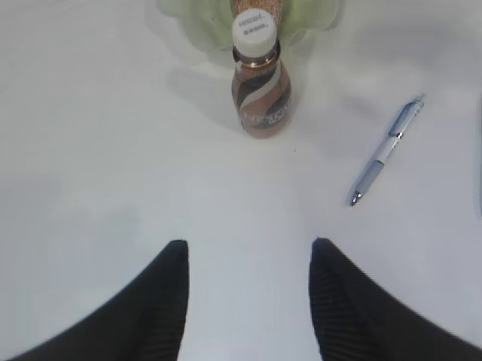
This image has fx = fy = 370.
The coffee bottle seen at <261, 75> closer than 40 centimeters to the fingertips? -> yes
